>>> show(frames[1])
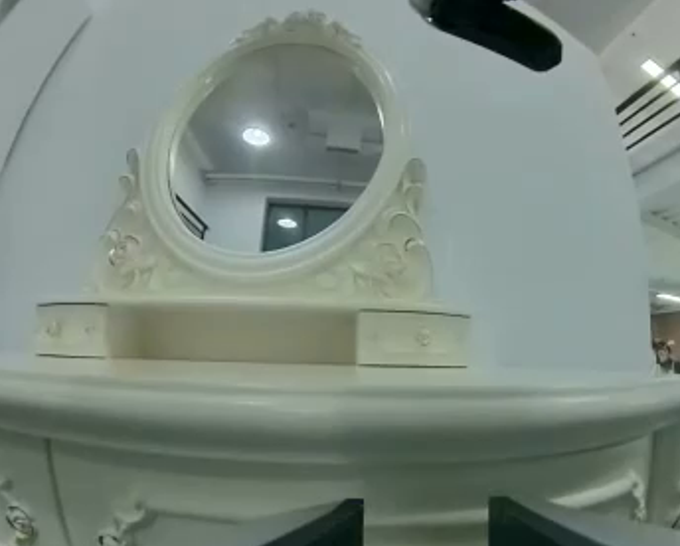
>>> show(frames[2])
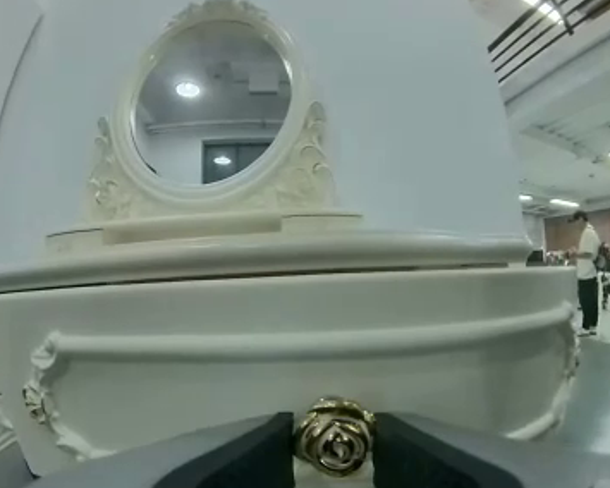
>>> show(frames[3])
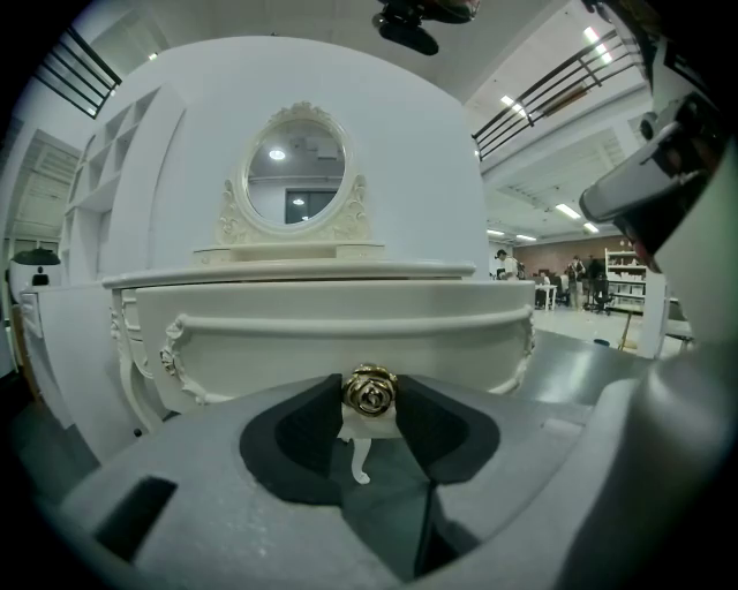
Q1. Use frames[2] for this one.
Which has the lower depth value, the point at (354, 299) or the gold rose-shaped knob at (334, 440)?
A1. the gold rose-shaped knob at (334, 440)

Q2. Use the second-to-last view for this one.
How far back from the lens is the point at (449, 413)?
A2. roughly 11cm

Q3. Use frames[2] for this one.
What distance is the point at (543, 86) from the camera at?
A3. roughly 188cm

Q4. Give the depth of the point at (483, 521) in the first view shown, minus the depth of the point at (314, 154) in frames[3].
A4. -56cm

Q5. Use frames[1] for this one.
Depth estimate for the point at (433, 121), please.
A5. roughly 68cm

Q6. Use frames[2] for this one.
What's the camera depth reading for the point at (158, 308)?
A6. roughly 13cm

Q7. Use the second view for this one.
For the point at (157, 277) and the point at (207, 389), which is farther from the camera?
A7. the point at (157, 277)

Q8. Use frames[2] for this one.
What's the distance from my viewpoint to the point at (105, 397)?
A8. roughly 12cm

